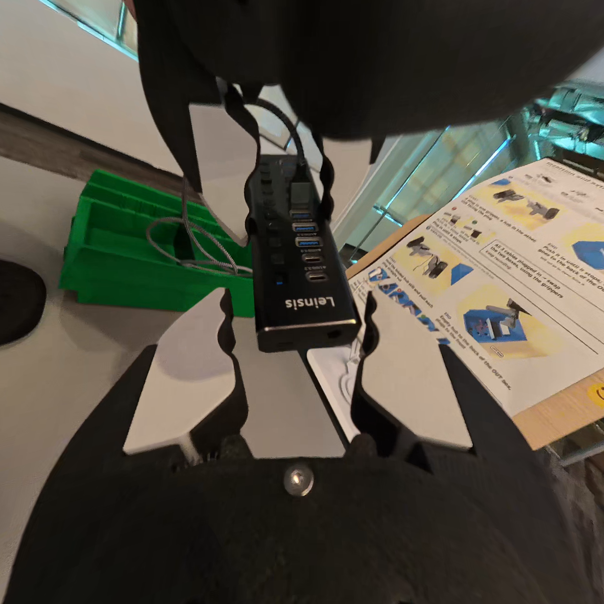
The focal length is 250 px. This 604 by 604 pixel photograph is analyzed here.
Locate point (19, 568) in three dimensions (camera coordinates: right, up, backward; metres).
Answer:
(-0.047, -0.045, -0.043)

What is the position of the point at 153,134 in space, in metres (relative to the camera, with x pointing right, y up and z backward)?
(-1.306, 1.473, -2.232)

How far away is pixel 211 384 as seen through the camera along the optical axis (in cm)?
7.5

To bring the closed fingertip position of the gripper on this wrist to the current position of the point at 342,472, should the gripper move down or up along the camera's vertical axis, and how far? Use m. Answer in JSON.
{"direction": "down", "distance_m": 0.041}

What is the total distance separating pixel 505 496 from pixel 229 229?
0.155 metres

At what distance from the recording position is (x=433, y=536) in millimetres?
43

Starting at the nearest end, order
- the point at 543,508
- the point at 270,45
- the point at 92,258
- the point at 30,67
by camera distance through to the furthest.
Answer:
the point at 543,508, the point at 270,45, the point at 92,258, the point at 30,67

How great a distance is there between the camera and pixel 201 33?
7.6 centimetres

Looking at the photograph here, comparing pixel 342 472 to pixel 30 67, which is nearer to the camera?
pixel 342 472

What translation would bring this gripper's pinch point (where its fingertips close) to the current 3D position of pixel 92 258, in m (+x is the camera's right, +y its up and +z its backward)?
(-0.237, 0.043, -0.143)

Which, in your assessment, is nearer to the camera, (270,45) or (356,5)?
(356,5)

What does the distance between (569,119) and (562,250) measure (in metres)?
4.297

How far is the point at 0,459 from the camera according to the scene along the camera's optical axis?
20.7 centimetres

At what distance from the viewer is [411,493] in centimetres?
4.8

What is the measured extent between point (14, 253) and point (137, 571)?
47.3cm

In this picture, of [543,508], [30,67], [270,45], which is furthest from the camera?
[30,67]

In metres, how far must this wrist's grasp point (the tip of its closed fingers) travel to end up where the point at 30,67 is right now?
2.870

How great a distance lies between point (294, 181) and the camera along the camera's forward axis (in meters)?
0.157

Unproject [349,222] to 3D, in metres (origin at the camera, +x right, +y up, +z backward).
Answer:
(0.691, 1.139, -3.649)

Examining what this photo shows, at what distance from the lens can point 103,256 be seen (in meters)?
0.290

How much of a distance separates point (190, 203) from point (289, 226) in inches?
16.63

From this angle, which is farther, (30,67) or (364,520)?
(30,67)

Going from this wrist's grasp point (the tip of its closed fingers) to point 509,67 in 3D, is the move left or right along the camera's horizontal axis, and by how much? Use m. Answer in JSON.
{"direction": "right", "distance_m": 0.027}

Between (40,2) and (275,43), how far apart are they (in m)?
2.795

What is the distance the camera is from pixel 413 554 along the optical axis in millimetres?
41

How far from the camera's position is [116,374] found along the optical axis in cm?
29.9

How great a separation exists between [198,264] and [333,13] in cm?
49.6
